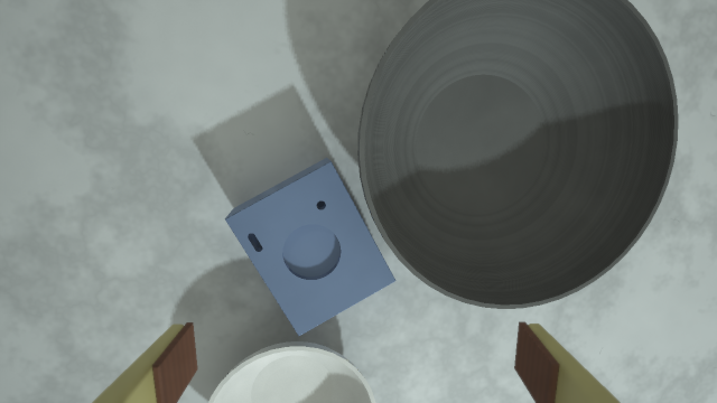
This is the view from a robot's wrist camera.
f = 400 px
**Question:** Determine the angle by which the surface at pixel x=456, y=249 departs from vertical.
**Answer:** ~51 deg

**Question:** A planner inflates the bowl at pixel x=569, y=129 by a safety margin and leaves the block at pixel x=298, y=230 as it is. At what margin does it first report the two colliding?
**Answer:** ~10 mm

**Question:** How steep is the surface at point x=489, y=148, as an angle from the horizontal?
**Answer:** ~0 deg

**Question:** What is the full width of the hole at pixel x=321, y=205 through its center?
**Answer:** ~6 mm

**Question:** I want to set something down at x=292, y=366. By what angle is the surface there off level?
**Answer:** ~1 deg

